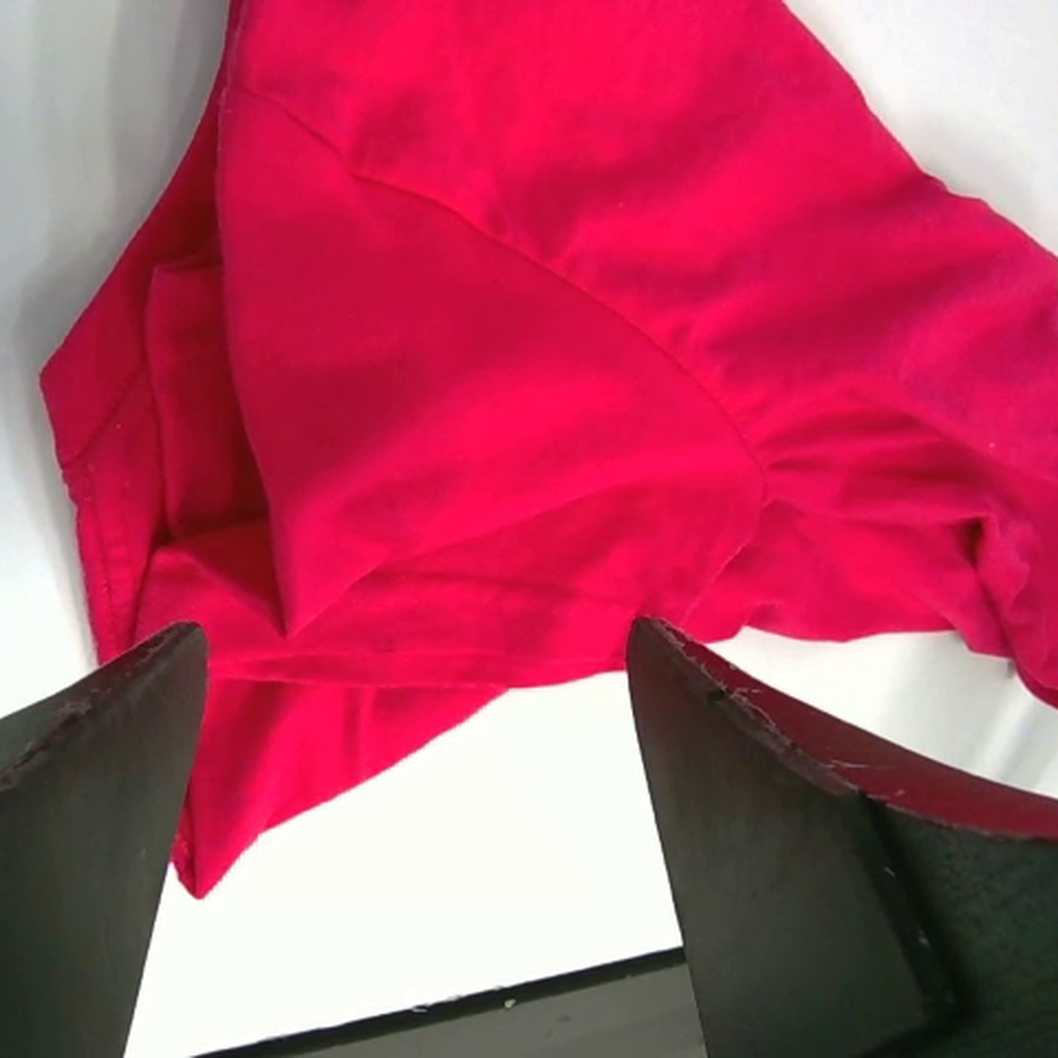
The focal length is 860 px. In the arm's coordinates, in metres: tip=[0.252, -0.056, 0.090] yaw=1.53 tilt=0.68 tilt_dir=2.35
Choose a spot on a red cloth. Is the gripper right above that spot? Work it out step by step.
Red cloth: pixel (527, 325)
Where the gripper would land: (271, 507)
Offset right in the picture ≈ 0.070 m
Offset up in the picture ≈ 0.038 m
Picture right, in the arm's axes = (cos(yaw), sin(yaw)) = (cos(1.53), sin(1.53)) = (0.041, 0.999)
Picture up, in the arm's axes = (-sin(yaw), cos(yaw)) = (-0.999, 0.041)
Move = offset right × picture right + offset up × picture up = 0.070 × (0.041, 0.999) + 0.038 × (-0.999, 0.041) = (-0.035, 0.071) m
Goal = tip + move = (0.252, -0.056) + (-0.035, 0.071) = (0.217, 0.015) m
Length of the move = √((-0.035)² + 0.071²) = 0.079 m
Lined up (within 0.02 m)? 0.079 ≥ 0.02, so no
